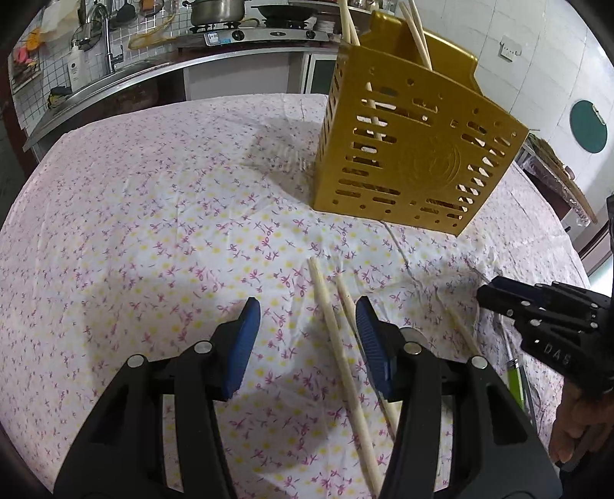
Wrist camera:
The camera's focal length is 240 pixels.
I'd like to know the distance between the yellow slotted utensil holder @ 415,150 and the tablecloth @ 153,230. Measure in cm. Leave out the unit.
19.7

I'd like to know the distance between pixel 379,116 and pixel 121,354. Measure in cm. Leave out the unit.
21.4

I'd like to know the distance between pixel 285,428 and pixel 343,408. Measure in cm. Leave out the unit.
3.4

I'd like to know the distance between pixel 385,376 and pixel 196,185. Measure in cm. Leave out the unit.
19.3

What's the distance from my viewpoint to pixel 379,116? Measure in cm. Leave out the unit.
12.4

